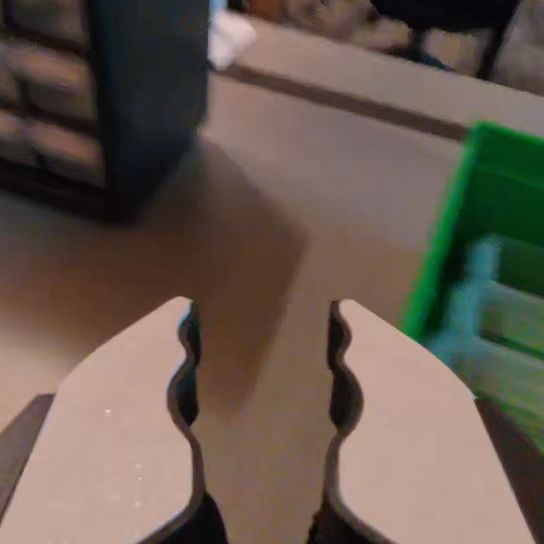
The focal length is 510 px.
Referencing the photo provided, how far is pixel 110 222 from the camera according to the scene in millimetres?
374

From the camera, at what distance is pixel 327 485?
0.073 metres

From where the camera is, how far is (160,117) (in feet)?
1.235

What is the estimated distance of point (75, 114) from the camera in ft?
1.101

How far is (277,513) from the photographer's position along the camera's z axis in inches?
8.99

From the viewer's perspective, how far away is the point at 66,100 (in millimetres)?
331

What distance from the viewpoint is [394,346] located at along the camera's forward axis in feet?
0.352
